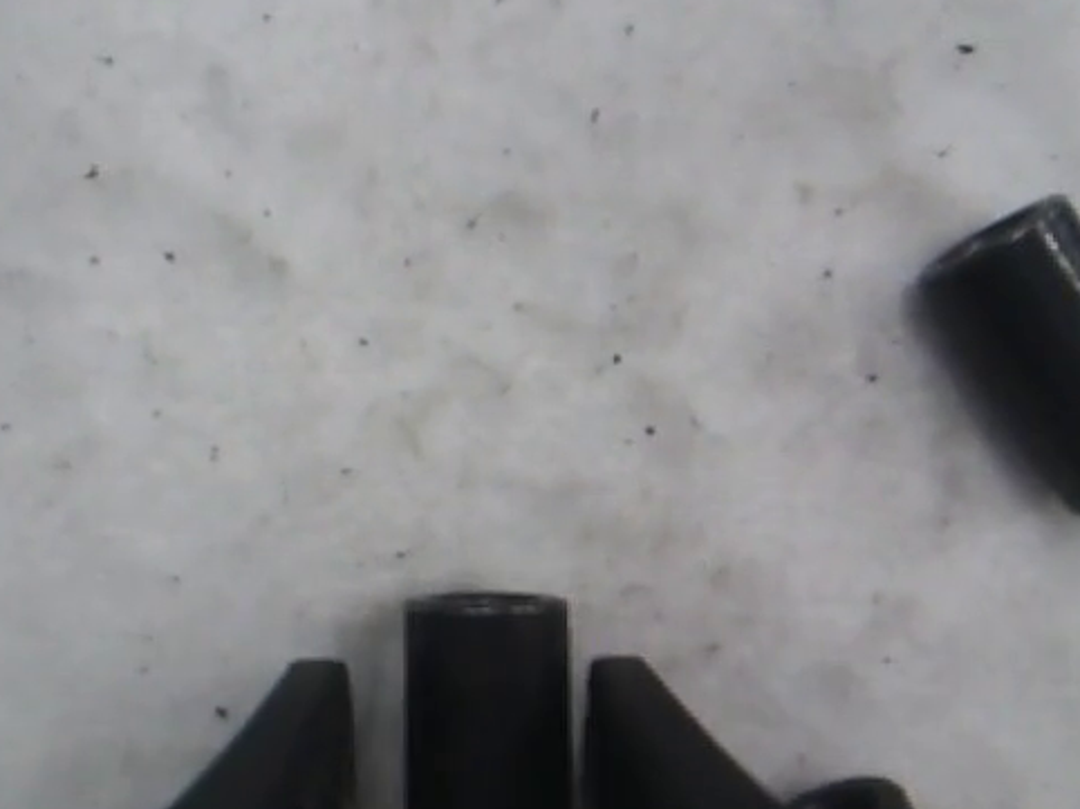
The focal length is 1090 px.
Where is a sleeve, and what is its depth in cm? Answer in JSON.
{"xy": [491, 778], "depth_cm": 10.8}
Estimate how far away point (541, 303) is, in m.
0.127
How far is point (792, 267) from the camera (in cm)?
13.2
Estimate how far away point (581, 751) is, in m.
0.124
